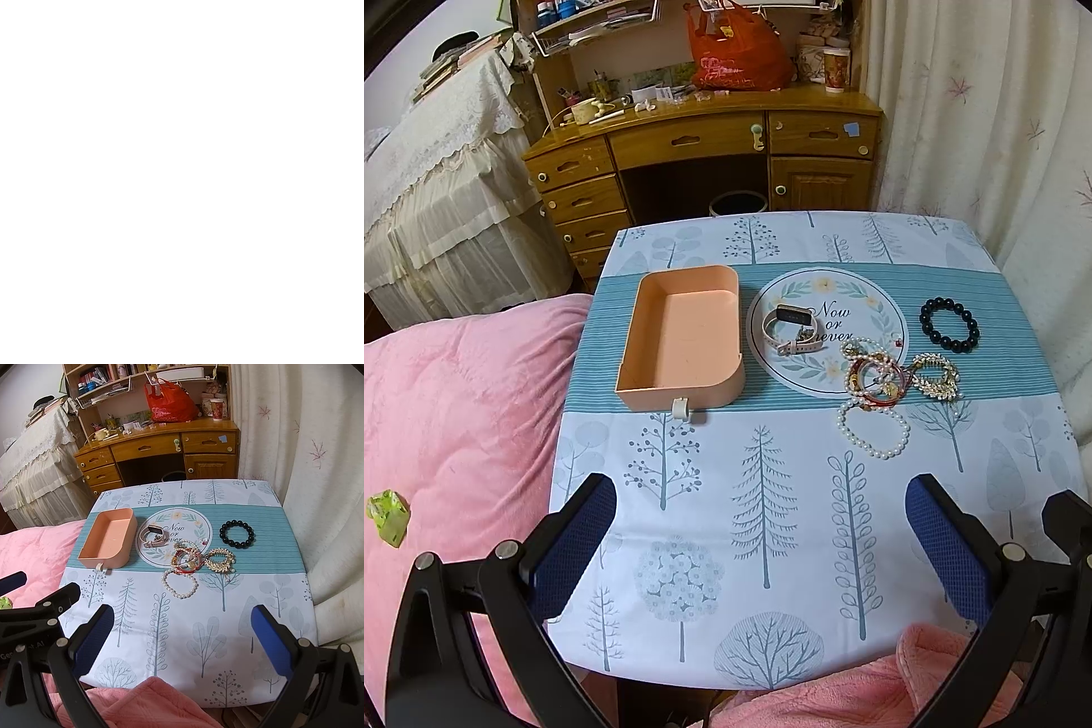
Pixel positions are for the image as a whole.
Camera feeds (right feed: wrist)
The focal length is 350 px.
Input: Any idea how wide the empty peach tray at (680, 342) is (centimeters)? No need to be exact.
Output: Approximately 14 centimeters.
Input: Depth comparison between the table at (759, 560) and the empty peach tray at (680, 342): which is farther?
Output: The empty peach tray.
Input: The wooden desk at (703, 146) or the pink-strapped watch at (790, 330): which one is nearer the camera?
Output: The pink-strapped watch.
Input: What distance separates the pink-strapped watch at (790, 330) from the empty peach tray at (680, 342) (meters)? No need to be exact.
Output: Approximately 0.14 meters.
